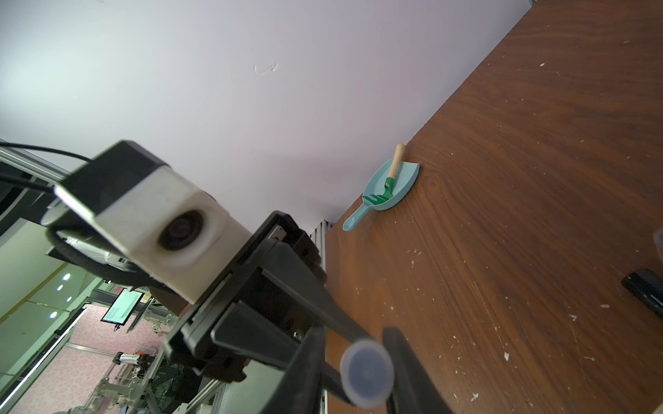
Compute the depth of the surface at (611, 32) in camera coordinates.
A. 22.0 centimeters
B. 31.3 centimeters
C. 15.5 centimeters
B
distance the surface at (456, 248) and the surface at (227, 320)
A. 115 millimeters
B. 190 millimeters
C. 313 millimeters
C
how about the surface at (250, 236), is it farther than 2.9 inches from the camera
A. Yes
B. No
A
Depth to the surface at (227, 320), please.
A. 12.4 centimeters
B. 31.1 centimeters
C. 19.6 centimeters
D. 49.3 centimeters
A
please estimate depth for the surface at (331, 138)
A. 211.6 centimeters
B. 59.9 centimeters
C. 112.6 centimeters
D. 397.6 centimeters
B
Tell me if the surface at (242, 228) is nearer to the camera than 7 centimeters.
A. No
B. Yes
A
